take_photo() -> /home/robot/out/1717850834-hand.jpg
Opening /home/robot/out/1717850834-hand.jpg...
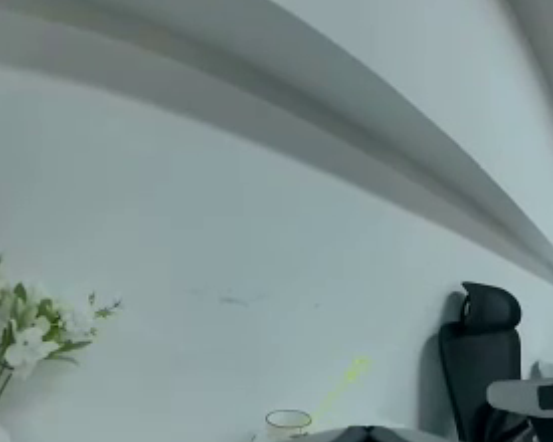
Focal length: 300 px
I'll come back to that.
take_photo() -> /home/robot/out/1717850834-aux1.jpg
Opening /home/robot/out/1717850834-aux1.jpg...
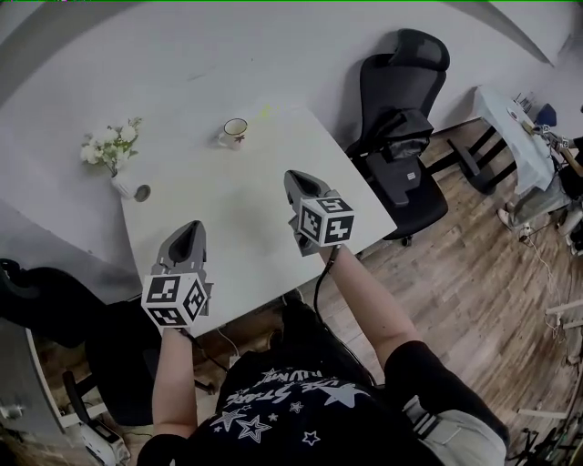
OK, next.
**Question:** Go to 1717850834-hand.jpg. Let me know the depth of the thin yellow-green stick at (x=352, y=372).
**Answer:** 61.0 cm

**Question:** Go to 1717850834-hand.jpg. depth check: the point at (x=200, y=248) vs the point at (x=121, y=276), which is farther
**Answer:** The point at (x=200, y=248)

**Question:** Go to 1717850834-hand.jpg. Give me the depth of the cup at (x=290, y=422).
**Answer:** 43.6 cm

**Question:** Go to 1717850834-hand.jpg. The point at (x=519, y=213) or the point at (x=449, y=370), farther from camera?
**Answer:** The point at (x=519, y=213)

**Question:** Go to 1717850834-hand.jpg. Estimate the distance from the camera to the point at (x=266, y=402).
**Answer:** 50.1 cm

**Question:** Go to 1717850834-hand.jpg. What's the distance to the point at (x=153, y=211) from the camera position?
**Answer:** 47.8 cm

